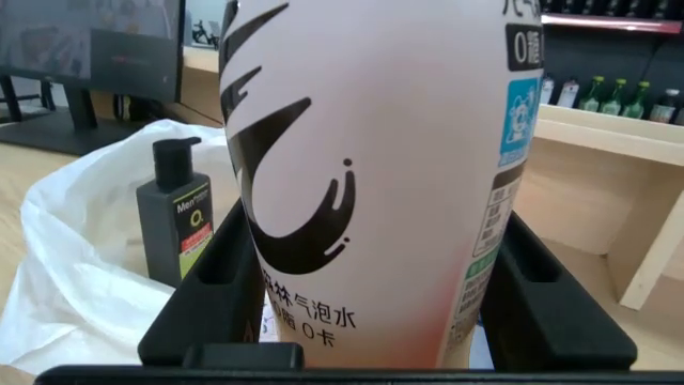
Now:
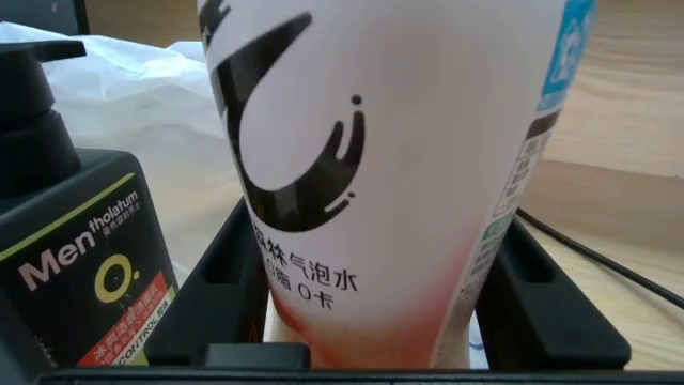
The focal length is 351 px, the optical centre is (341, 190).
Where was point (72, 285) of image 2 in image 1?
[185, 220]
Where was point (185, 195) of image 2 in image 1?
[222, 200]
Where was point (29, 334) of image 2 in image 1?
[173, 230]
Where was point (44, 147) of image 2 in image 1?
[186, 177]
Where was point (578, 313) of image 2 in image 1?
on the gripper
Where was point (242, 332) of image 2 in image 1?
on the gripper
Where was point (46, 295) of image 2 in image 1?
[179, 220]
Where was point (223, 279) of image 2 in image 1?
on the gripper
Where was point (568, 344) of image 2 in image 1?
on the gripper
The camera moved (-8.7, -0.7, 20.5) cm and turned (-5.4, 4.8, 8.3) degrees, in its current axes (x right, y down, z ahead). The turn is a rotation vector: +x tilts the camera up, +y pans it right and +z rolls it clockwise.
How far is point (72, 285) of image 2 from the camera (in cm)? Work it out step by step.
In image 1: (185, 220)
Lens distortion: small
Corrected for the turn = (185, 220) rotated by (5.4, -4.8, -8.3) degrees = (154, 213)
Disparity in x = 154 - 72 = 82 px
Pixels from centre = 154 - 341 = -187 px
Depth = (focal length × move right - pixels from centre × move ahead) / disparity = (351 × (-8.7) - (-187) × 20.5) / 82 = (-3053.7 - (-3833.5)) / 82 = 779.8 / 82 = 9.5 cm
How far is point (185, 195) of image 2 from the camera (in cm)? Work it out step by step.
In image 1: (222, 200)
Lens distortion: small
Corrected for the turn = (222, 200) rotated by (5.4, -4.8, -8.3) degrees = (189, 187)
Disparity in y = 187 - 195 = -8 px, too small to triangulate
Depth by eye ≈ 21.5 cm
